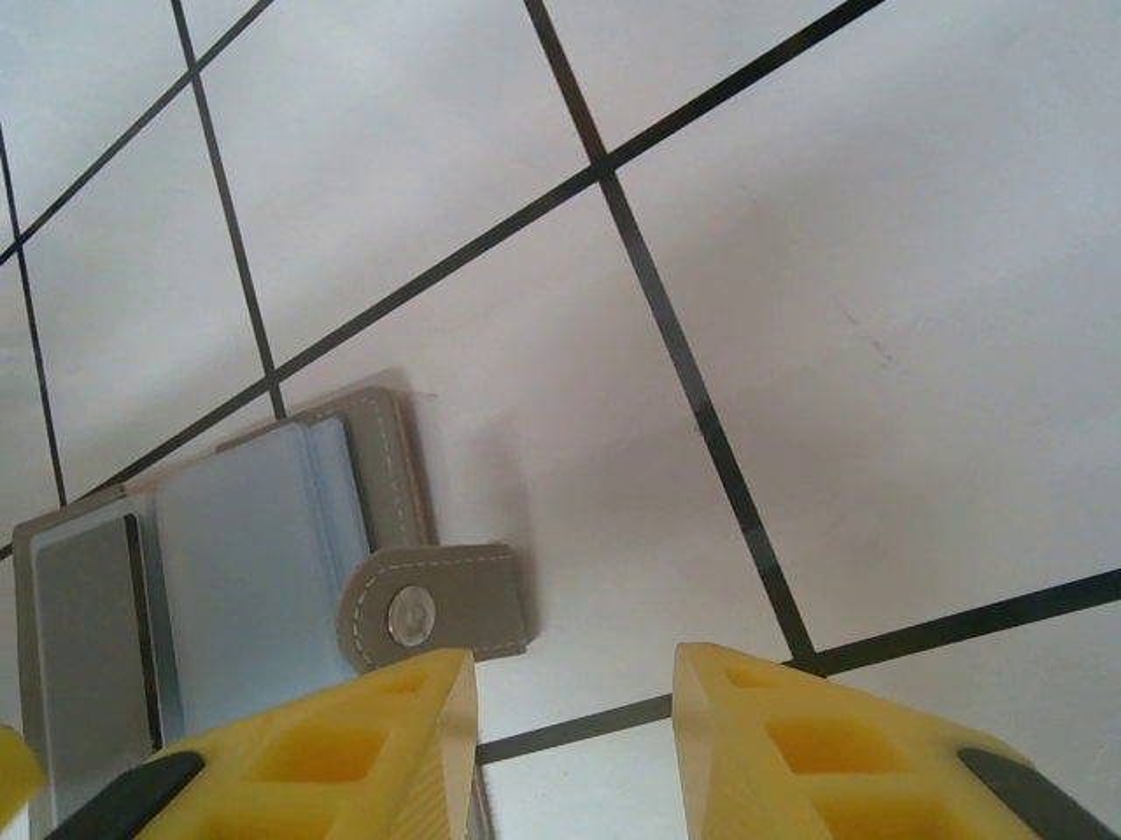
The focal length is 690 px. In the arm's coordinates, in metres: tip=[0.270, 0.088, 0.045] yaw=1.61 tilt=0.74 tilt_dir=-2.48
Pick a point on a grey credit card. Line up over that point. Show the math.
Grey credit card: at (86, 657)
Going straight down, the gripper lands at: (668, 636)
Offset right in the image ≈ -0.162 m
Offset up in the image ≈ -0.015 m
Image right, in the arm's axes = (cos(yaw), sin(yaw)) = (cos(1.61), sin(1.61)) = (-0.039, 0.999)
Image up, in the arm's axes = (-sin(yaw), cos(yaw)) = (-0.999, -0.039)
Move = offset right × image right + offset up × image up = -0.162 × (-0.039, 0.999) + (-0.015) × (-0.999, -0.039) = (0.021, -0.161) m
Goal = tip + move = (0.270, 0.088) + (0.021, -0.161) = (0.291, -0.073) m
Distance to move = √(0.021² + (-0.161)²) = 0.162 m
Lined up before moving (within 0.02 m)? 0.162 ≥ 0.02, so no
